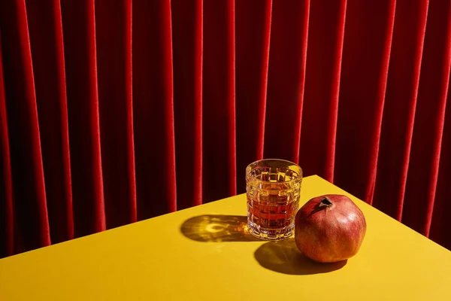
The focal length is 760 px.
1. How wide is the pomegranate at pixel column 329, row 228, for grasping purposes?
93mm
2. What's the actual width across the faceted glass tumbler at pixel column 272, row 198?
72mm
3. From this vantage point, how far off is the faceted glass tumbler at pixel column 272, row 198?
1053mm
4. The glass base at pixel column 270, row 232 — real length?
62mm
